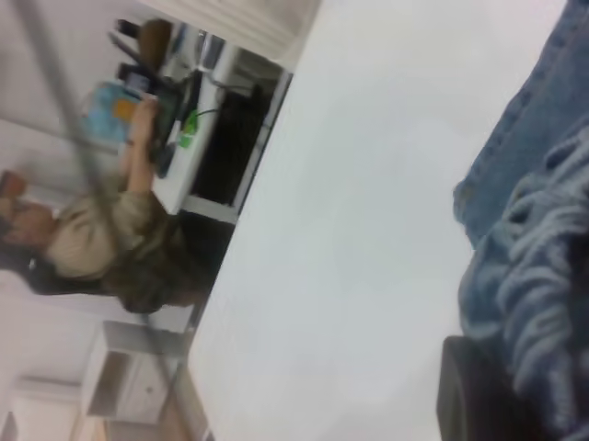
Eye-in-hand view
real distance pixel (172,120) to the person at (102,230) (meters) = 0.44
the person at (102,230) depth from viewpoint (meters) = 1.91
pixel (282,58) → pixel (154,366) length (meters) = 2.68
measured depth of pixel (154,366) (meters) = 3.23
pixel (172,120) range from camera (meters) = 1.89
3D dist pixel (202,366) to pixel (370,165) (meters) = 0.39
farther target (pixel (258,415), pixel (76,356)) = pixel (76,356)
